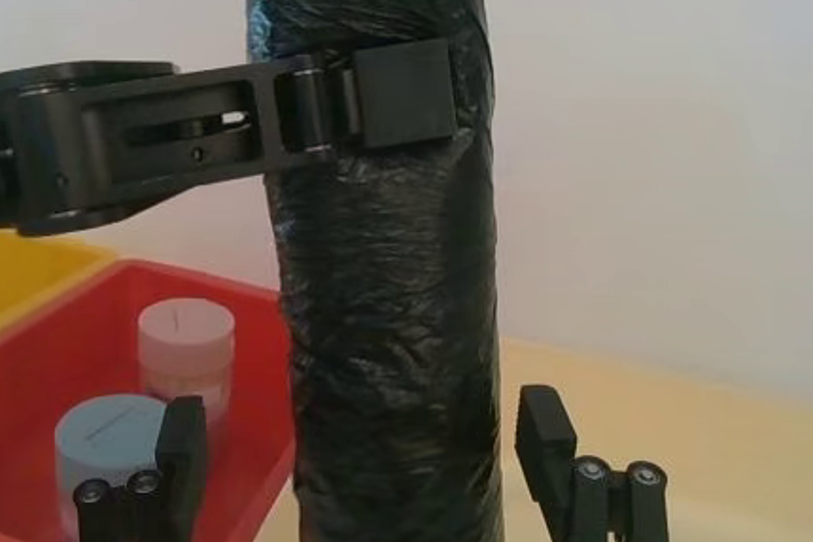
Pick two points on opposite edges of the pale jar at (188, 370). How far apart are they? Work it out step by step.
Actual span ≈ 4.5 cm
Opposite edges: (140, 370), (231, 370)
Span in the image = 231 - 140 = 91 px
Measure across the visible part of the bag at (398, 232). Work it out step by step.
Actual span ≈ 4.1 cm
Opposite edges: (276, 245), (494, 222)
Span in the image = sqrt((494 - 276)^2 + (245 - 222)^2) = 219 px
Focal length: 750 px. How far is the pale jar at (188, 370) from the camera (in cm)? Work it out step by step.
Distance = focal length * actual span / span in the image = 750 * 4.5 / 91 = 37.1 cm
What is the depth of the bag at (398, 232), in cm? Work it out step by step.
Distance = focal length * actual span / span in the image = 750 * 4.1 / 219 = 14.0 cm
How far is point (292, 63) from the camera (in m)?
0.114
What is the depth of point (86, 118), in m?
0.104
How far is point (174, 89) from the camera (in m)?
0.109
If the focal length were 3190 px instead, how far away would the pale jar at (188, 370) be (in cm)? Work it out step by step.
Distance = focal length * actual span / span in the image = 3190 * 4.5 / 91 = 157.7 cm
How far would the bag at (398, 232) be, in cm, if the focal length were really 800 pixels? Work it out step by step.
Distance = focal length * actual span / span in the image = 800 * 4.1 / 219 = 15.0 cm
